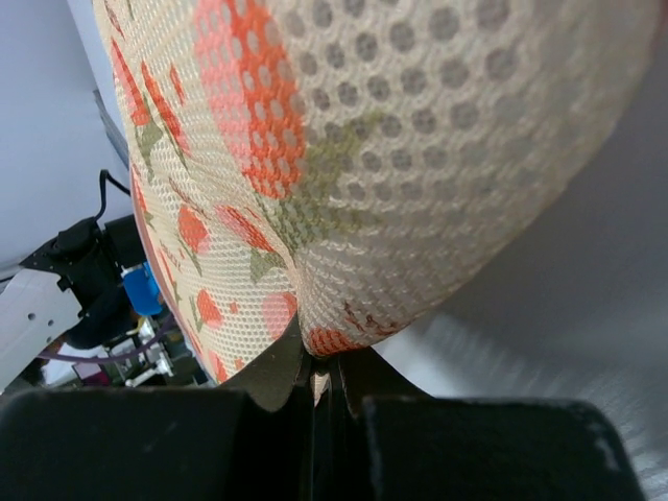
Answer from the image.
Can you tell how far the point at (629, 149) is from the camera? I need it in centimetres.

6.3

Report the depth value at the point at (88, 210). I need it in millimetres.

787

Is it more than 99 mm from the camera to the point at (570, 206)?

no

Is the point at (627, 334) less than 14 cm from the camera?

yes

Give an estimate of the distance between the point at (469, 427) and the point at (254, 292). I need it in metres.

0.121

